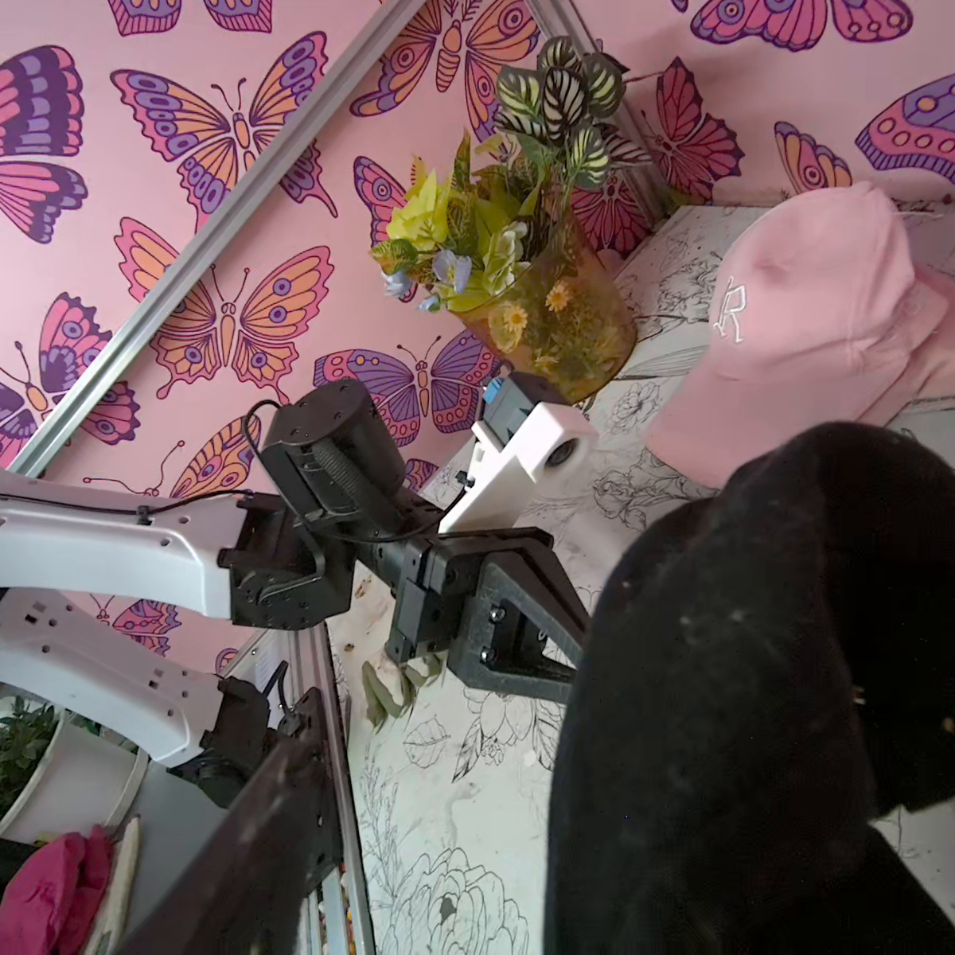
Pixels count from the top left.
Alignment to the cap @ (827,309), two components please: lateral and vertical.
24.0cm right, then 2.0cm up.
How far must you still advance to be level with the cap @ (827,309)?
28.6cm.
